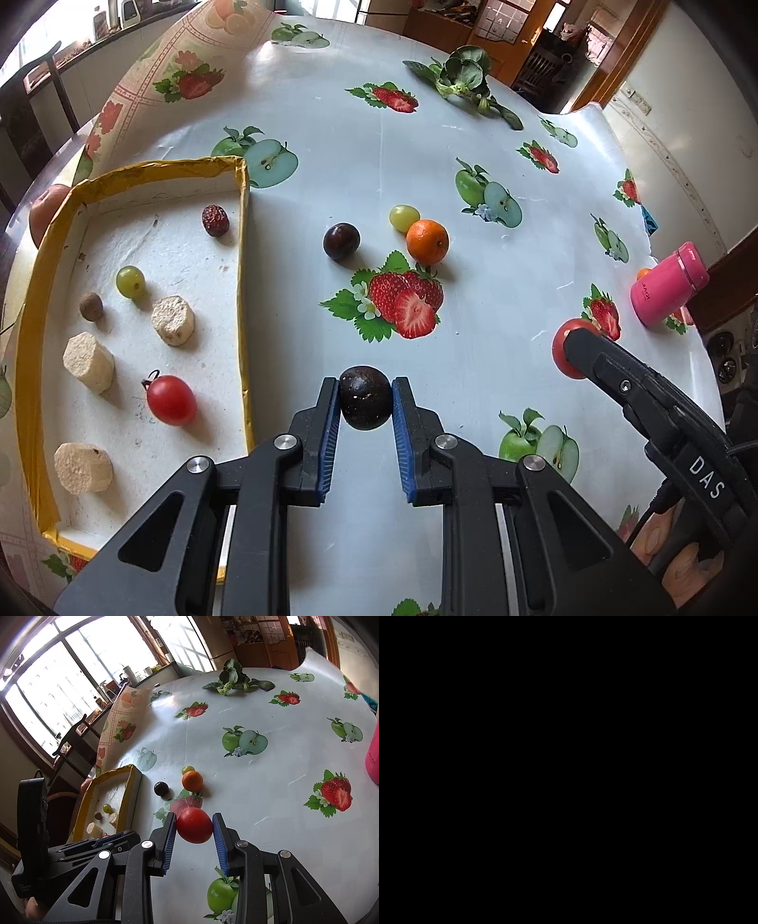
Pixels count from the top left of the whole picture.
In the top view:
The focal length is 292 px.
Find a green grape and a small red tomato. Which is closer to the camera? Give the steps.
Green grape: at (404, 217), depth ≈ 23.4 cm
Small red tomato: at (171, 405), depth ≈ 13.3 cm
Depths: 13.3 < 23.4
Answer: small red tomato
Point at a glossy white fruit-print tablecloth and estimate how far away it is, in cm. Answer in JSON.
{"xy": [332, 142], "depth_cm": 25.9}
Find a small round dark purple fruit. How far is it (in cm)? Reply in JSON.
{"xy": [365, 403], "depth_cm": 11.0}
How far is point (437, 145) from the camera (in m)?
0.289
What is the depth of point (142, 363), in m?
0.158
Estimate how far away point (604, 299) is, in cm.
26.9
